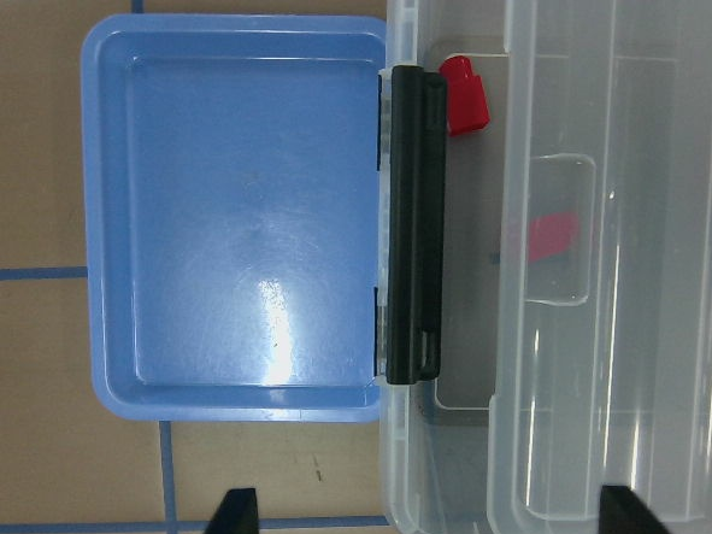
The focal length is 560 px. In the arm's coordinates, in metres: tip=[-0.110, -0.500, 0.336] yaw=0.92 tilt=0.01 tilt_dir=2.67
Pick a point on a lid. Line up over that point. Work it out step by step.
Lid: pixel (231, 125)
Going straight down, the gripper lands at: (411, 366)
Gap right in the image: about -0.146 m
Gap up in the image: about 0.172 m
Image right, in the arm's axes = (cos(yaw), sin(yaw)) = (cos(0.92), sin(0.92)) = (0.606, 0.796)
Image up, in the arm's axes = (-sin(yaw), cos(yaw)) = (-0.796, 0.606)
Move = gap right * image right + gap up * image up = -0.146 * (0.606, 0.796) + 0.172 * (-0.796, 0.606) = (-0.225, -0.012) m
New position = tip + move = (-0.110, -0.500) + (-0.225, -0.012) = (-0.335, -0.512) m
Length of the move = sqrt((-0.225)^2 + (-0.012)^2) = 0.225 m
Lined up before the move (within 0.02 m)? 0.225 >= 0.02, so no
